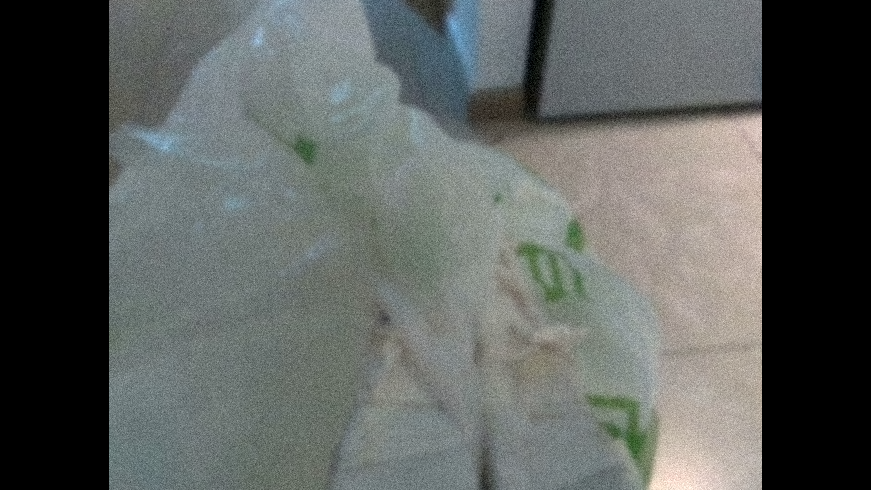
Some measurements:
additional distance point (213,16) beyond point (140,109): 0.27 m
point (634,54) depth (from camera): 1.11 m
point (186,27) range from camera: 1.49 m
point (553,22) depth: 1.05 m
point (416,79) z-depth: 1.32 m
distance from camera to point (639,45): 1.10 m
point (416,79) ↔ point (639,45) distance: 0.46 m
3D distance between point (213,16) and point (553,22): 0.94 m
